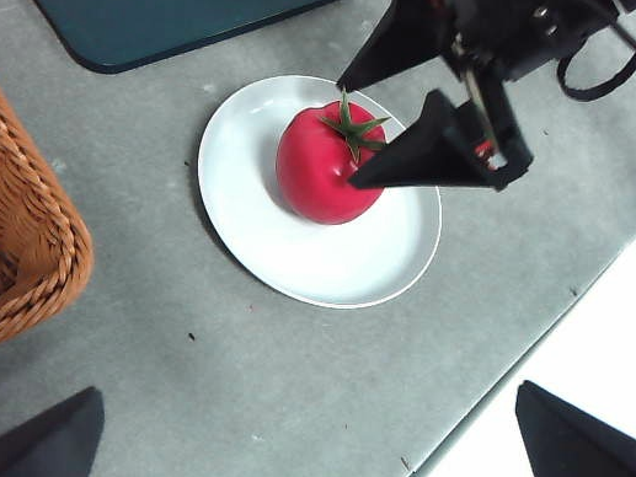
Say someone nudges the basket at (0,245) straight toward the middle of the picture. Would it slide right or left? right
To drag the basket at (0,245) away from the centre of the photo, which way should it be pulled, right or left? left
